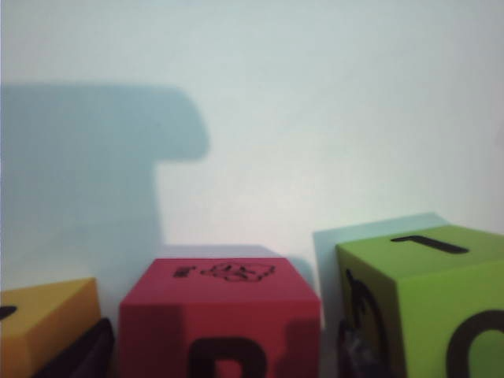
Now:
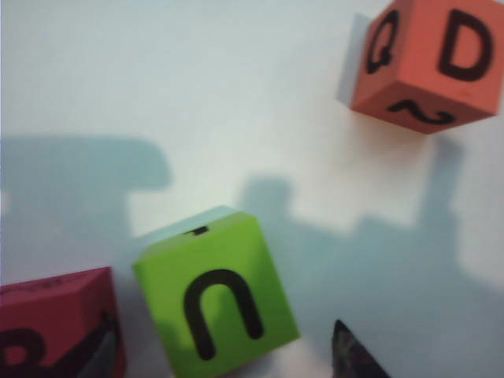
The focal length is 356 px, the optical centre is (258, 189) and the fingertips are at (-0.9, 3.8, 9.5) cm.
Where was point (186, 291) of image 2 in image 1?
[452, 335]
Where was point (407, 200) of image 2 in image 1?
out of view
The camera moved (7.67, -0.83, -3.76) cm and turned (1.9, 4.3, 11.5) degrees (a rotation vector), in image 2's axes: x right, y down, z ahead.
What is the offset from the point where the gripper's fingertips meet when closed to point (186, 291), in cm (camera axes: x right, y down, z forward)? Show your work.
Same point in image 1: (452, 335)
Lens distortion: small
Corrected for the turn = (452, 335) rotated by (-1.9, -4.3, -11.5) degrees = (446, 305)
Parallax in x = 446 - 186 = 260 px
Pixels from centre = 446 - 258 = 188 px
Depth = (focal length · move right - pixels from centre · move ahead) / parallax = (356 · 7.67 - 188 · (-3.76)) / 260 = (2730.52 - (-706.88)) / 260 = 3437.4 / 260 = 13.2 cm
Right of the camera = (x - centre x) · depth / focal length = (186 - 258) · 13.2 / 356 = -2.7 cm
Down from the camera = (y - centre y) · depth / focal length = (291 - 189) · 13.2 / 356 = 3.8 cm
From the fingertips = (right, down, depth) - fingertips = (-2.7, 3.8, 13.2) - (-0.9, 3.8, 9.5) = (-1.8, 0.0, 3.7) cm
Between the fingers? no
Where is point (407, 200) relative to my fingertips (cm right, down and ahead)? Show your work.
Same point in image 1: out of view, so can't triangulate
Depth ≈ 20.8 cm
Right of the camera = (x - centre x) · depth / focal length = (407 - 258) · 20.8 / 356 = 8.7 cm
Down from the camera = (y - centre y) · depth / focal length = (200 - 189) · 20.8 / 356 = 0.6 cm
From the fingertips = (right, down, depth) - fingertips = (8.7, 0.6, 20.8) - (-0.9, 3.8, 9.5) = (9.6, -3.2, 11.3) cm
Between the fingers? no
